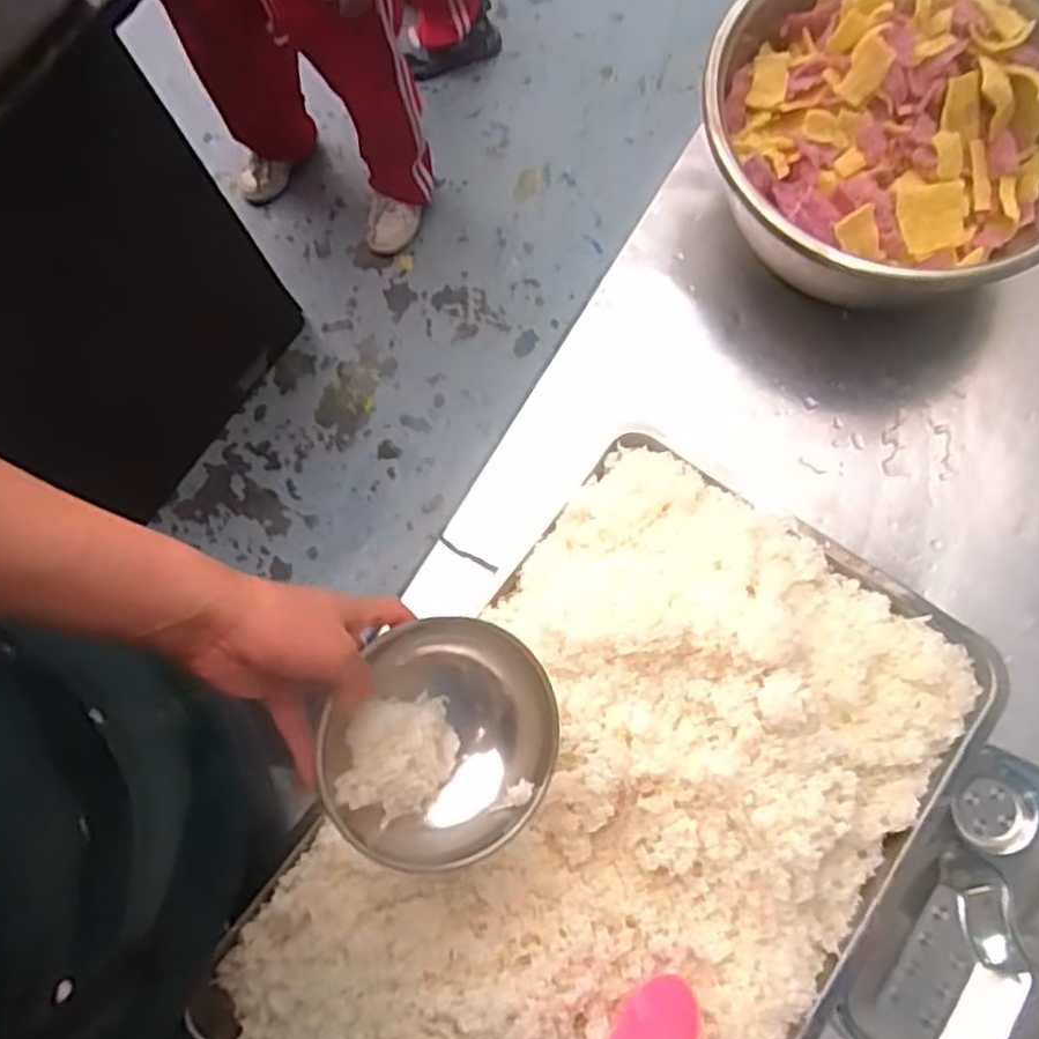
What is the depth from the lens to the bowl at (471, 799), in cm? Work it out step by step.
Opposite edges: (434, 617), (434, 873)
Real size across the line of sight ≈ 16.4 cm
Size in the image = 873 - 617 = 256 px
Focal length ≈ 790 px
Distance from the camera = focal length · real size / size in the image = 790 · 16.4 / 256 = 50.6 cm
